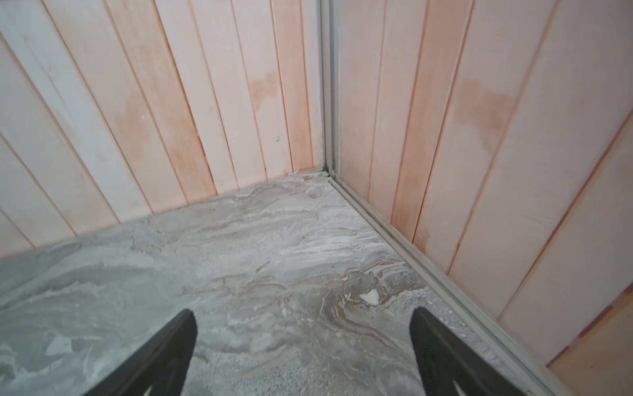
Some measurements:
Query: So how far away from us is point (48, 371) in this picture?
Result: 9.0 inches
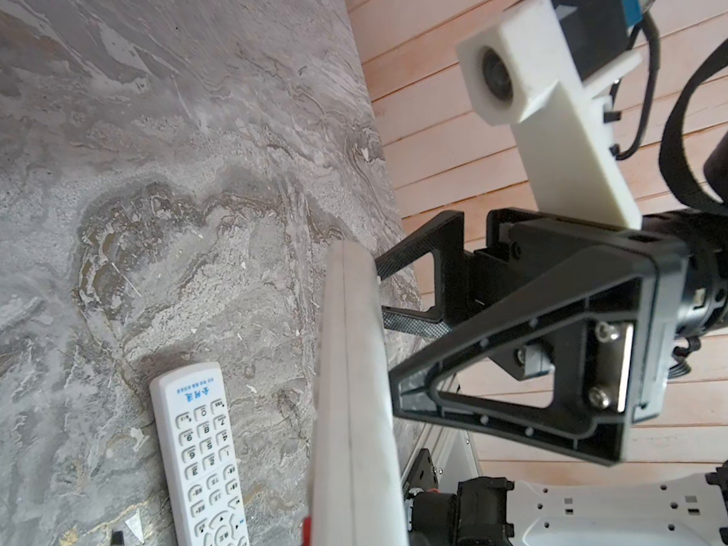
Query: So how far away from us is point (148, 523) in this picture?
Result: 9.9 inches
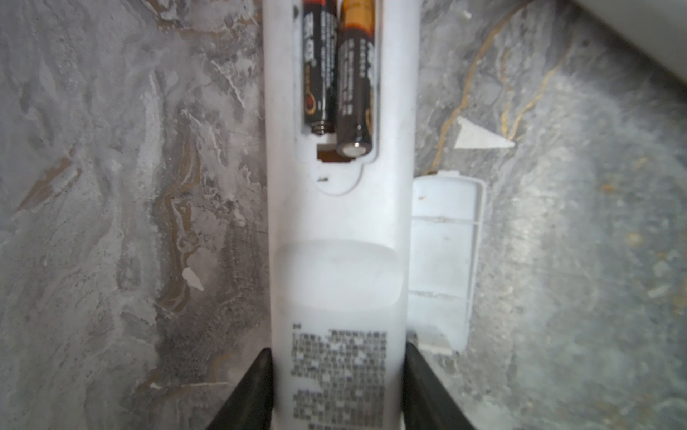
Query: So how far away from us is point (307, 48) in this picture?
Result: 2.8 inches
